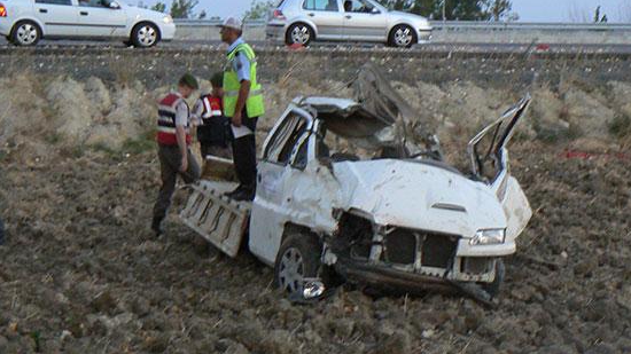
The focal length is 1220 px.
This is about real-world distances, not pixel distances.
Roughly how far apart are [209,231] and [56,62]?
9.91 m

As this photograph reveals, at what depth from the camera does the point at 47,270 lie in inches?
445

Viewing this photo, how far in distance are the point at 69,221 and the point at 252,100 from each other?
10.1ft

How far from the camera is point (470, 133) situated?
63.8 feet

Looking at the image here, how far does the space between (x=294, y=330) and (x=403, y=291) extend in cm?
134

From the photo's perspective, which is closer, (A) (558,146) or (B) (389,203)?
(B) (389,203)

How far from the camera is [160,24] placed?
24.9 m

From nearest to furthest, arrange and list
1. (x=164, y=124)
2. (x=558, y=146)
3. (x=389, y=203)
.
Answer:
(x=389, y=203) → (x=164, y=124) → (x=558, y=146)

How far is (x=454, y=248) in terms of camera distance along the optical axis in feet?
31.7

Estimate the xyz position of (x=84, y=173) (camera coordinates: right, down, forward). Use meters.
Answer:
(-3.13, -0.05, 16.53)

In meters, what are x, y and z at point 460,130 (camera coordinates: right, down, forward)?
(2.33, -0.76, 19.56)

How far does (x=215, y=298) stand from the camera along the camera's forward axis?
9997 millimetres

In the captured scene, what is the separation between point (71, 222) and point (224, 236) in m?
2.73

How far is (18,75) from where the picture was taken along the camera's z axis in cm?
1946

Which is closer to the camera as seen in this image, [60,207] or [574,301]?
[574,301]

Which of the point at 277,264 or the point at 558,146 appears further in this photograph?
the point at 558,146

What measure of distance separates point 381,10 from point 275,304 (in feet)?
59.3

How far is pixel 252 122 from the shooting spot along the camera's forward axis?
11998 millimetres

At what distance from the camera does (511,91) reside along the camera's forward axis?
21.2m

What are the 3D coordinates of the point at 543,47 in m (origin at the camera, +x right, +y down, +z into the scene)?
(5.08, -2.89, 27.14)

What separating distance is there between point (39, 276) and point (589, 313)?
15.9ft

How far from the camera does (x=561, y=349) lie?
8779 mm

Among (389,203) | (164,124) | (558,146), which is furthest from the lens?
(558,146)
